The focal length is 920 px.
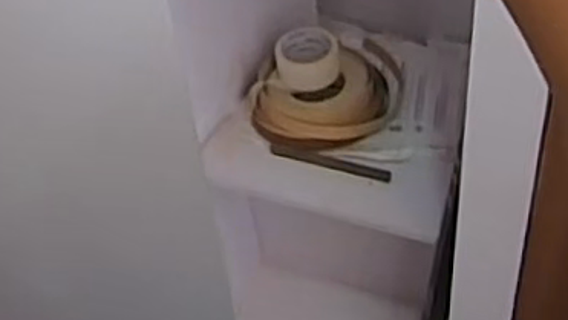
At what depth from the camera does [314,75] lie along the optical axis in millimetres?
1444

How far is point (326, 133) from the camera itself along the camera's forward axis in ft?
4.698

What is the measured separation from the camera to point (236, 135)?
1.460m

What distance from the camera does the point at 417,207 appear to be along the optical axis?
136.9cm

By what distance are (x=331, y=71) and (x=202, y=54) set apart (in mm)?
200

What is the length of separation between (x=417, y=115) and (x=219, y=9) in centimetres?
34.4

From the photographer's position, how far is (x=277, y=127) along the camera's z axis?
4.728 ft

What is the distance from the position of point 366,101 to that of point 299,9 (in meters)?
0.185

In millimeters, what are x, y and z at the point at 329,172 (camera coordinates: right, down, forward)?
(71, 19, 1426)

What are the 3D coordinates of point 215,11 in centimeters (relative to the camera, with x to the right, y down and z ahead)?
(-10.2, -22.1, 139.3)

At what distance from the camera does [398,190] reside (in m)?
1.385

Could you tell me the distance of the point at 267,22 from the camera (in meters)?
1.438

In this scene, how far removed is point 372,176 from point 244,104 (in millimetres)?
231

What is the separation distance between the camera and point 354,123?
56.53 inches

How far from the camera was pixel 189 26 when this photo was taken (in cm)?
138.6

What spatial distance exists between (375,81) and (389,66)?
0.293 feet

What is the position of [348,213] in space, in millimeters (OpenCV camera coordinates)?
(99, 82, 1409)

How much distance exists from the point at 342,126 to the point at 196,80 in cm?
23.3
